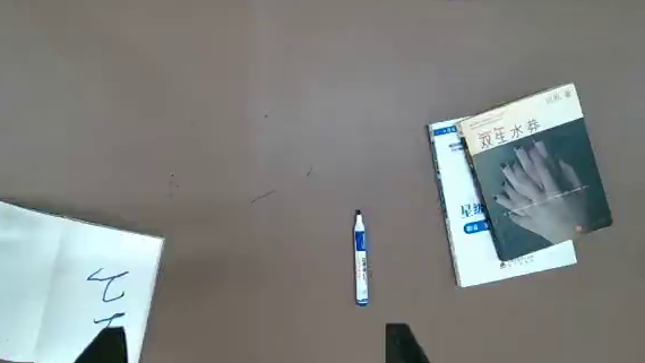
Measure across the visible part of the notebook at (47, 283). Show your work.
Actual size ≈ 21.0 cm
Edge pixels: (31, 360), (62, 217)
Size in the image = √((62 - 31)² + (360 - 217)²) = 146 px
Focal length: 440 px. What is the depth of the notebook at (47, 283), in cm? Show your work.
Depth = focal length × actual size / size in the image = 440 × 21.0 / 146 = 63.3 cm
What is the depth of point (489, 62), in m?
0.623
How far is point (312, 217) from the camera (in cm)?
62.6
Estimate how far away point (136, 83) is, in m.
0.613
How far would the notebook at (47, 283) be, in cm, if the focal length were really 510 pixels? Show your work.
Depth = focal length × actual size / size in the image = 510 × 21.0 / 146 = 73.4 cm
